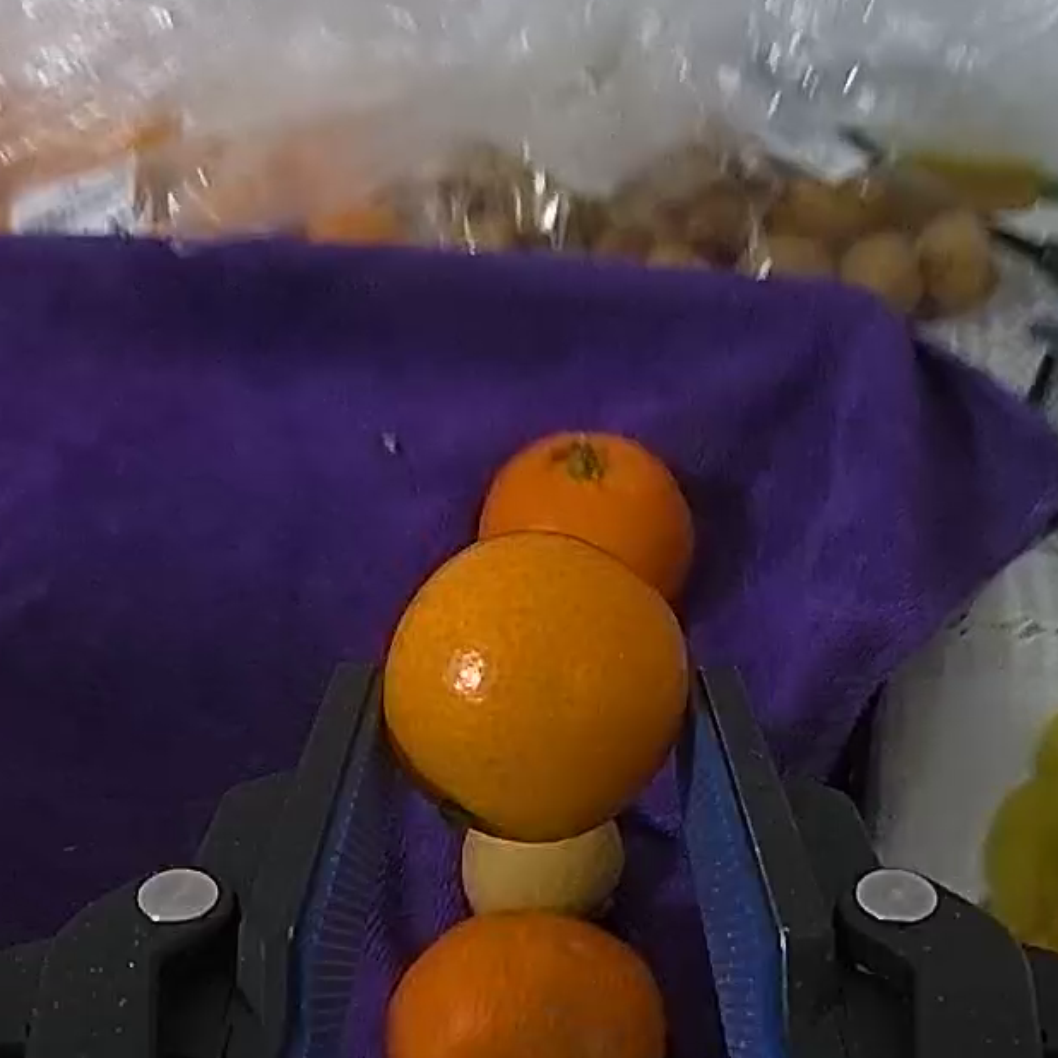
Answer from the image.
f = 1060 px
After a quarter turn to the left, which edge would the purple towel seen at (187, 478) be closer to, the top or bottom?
bottom

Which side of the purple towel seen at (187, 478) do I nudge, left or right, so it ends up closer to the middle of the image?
left

